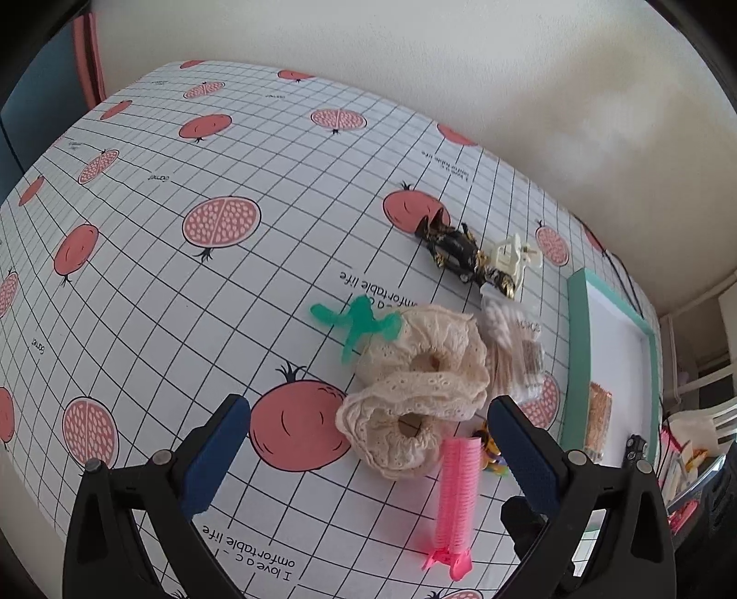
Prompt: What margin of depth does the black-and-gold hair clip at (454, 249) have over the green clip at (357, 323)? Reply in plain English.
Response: Just about 0.039 meters.

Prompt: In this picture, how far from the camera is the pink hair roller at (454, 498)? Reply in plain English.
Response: It's about 0.150 meters away.

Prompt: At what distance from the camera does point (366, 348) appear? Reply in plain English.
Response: It's about 0.175 meters away.

